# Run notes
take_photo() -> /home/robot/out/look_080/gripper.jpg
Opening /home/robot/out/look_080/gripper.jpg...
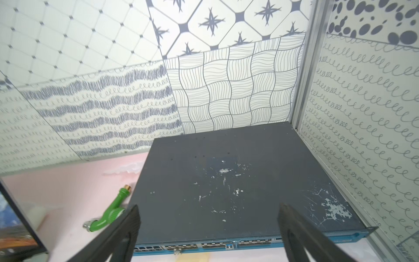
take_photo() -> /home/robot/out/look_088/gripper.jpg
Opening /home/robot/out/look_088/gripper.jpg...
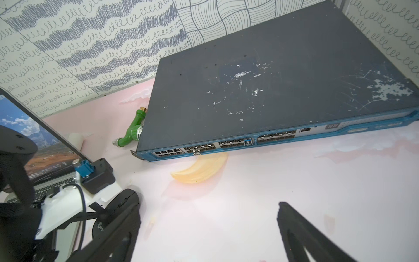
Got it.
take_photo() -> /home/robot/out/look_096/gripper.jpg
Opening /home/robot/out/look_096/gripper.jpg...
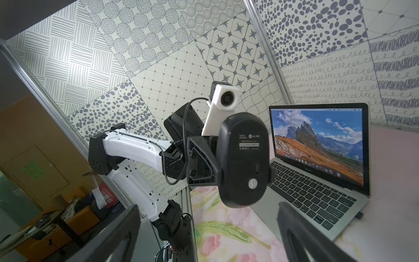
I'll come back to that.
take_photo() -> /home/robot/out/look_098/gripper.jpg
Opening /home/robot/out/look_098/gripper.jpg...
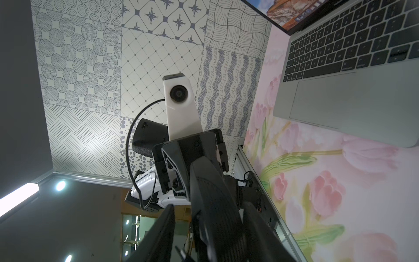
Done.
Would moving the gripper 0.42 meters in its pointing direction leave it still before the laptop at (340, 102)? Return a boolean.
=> False
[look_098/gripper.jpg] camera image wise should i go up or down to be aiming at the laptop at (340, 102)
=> up
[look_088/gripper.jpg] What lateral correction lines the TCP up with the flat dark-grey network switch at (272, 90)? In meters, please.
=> 0.116 right
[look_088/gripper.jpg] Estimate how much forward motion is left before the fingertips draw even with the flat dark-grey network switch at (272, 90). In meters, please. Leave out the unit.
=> 0.206
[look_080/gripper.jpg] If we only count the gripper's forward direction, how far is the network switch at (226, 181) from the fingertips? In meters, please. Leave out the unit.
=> 0.192
